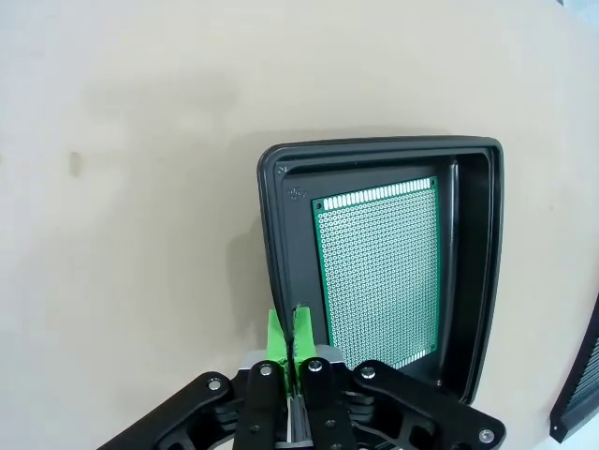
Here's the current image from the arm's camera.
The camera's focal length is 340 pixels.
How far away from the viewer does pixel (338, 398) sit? approximately 3.4 in
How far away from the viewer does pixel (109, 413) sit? approximately 7.1 in
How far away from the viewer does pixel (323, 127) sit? approximately 6.9 in
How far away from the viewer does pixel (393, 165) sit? approximately 6.4 in
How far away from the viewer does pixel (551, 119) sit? approximately 8.7 in
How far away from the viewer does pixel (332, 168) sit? approximately 5.9 in
